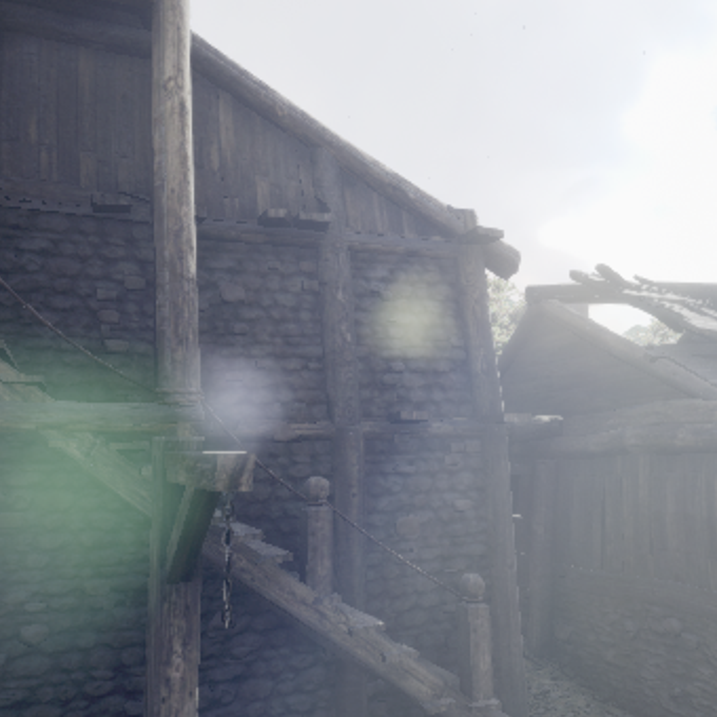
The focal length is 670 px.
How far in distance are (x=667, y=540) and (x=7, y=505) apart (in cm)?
973

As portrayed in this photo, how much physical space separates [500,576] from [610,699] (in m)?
3.55

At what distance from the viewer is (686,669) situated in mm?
10402

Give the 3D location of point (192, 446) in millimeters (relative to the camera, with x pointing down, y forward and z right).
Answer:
(581, 4450, -1106)

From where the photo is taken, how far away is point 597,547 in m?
12.4

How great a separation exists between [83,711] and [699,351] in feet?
36.4

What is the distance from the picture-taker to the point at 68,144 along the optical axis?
8.97 m

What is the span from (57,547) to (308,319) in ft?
14.7

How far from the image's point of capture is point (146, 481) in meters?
6.59

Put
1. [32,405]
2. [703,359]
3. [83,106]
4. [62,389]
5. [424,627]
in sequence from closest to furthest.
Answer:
[32,405] → [62,389] → [83,106] → [424,627] → [703,359]

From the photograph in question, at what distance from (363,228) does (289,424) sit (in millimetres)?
3318

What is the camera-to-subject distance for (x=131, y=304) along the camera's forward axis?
8.97m

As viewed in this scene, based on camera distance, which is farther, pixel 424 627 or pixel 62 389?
pixel 424 627

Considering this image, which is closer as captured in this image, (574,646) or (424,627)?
(424,627)

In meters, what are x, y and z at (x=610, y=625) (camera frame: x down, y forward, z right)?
(4.64, 11.93, 4.37)

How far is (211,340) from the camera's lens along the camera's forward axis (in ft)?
30.6

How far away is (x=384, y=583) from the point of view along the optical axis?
9623 millimetres

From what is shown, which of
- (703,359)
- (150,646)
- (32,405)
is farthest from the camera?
(703,359)

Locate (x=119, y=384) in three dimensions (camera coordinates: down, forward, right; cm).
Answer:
(34, 875, -315)

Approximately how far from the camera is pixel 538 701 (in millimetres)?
11462

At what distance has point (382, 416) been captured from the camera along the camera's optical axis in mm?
10029

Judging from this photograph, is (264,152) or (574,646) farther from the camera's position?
(574,646)

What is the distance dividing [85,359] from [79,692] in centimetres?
406
